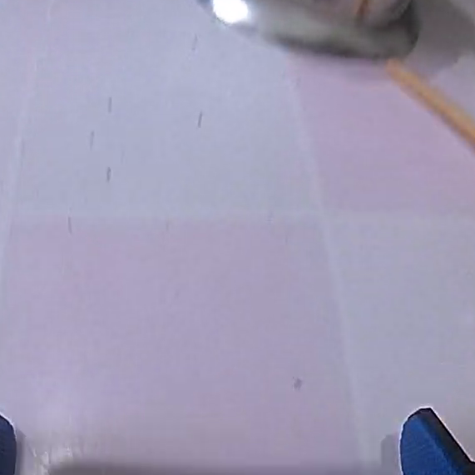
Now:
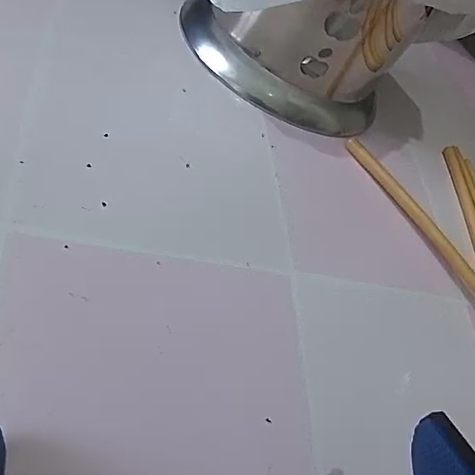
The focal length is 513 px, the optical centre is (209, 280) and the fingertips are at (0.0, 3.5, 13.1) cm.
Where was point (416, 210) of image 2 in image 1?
out of view
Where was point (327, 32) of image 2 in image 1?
out of view
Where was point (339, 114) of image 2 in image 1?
[376, 37]
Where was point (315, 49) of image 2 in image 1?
out of view
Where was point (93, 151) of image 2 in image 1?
[97, 124]
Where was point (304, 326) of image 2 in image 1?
[341, 272]
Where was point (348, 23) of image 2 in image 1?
out of view
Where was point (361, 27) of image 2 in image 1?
out of view
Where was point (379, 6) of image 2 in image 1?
out of view
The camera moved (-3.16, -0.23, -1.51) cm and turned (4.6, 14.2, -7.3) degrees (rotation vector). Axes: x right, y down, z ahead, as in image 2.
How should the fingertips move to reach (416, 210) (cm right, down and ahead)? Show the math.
Match in image 1: out of view, so can't triangulate
Depth by eye ≈ 22.7 cm
Right of the camera ≈ 9.8 cm
Down from the camera ≈ -3.3 cm
From the fingertips = (right, down, depth) − fingertips = (9.8, -3.3, 22.7) − (0.0, 3.5, 13.1) = (9.8, -6.8, 9.6) cm
Between the fingers? no
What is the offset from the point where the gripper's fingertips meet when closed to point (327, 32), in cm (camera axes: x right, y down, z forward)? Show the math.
Match in image 1: out of view, so can't triangulate
Depth by eye ≈ 19.7 cm
Right of the camera ≈ 5.0 cm
Down from the camera ≈ -10.6 cm
From the fingertips = (right, down, depth) − fingertips = (5.0, -10.6, 19.7) − (0.0, 3.5, 13.1) = (5.0, -14.1, 6.6) cm
Between the fingers? no
